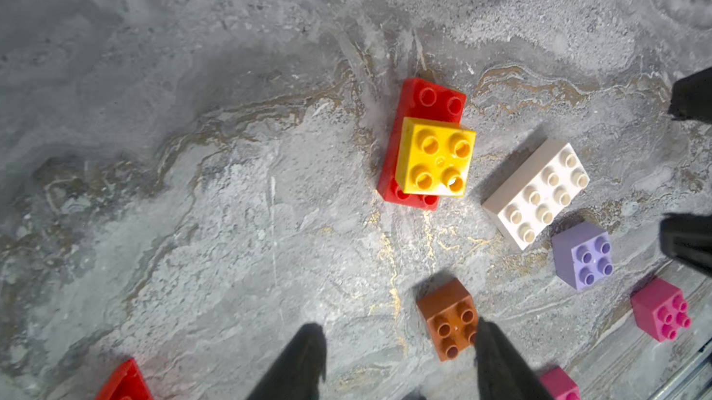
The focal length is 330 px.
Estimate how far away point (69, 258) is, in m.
0.15
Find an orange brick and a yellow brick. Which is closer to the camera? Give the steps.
Orange brick: pixel (448, 311), depth ≈ 19.7 cm
Yellow brick: pixel (435, 146), depth ≈ 15.3 cm
Depths: 15.3 < 19.7
Answer: yellow brick
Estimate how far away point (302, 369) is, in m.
0.08
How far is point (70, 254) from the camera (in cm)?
15.3
